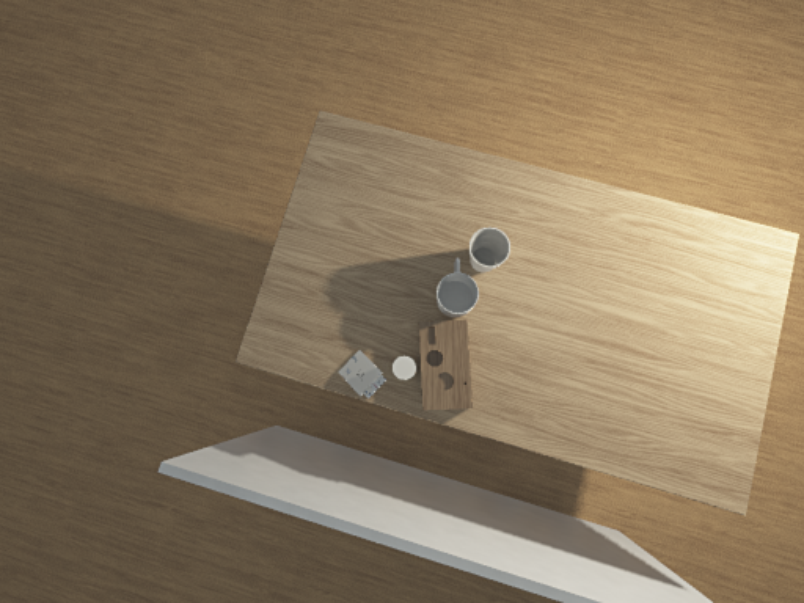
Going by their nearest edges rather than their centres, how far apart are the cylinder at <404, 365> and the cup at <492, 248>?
246 mm
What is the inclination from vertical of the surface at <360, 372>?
61°
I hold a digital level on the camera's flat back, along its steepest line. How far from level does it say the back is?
9°
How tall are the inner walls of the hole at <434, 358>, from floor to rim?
19 mm
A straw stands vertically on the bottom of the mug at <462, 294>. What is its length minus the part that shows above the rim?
78 mm
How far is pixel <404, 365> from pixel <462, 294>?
229 mm
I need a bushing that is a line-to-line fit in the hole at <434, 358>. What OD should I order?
38 mm
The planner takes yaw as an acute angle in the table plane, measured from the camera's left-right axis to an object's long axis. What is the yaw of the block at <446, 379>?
88°
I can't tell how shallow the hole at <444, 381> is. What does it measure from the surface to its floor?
8 mm
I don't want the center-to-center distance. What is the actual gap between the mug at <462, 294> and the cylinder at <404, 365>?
129 mm
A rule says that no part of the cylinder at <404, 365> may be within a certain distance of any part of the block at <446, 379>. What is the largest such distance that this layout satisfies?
11 mm
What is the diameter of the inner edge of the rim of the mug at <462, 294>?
87 mm
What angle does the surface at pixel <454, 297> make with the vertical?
90°
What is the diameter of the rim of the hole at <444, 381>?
39 mm
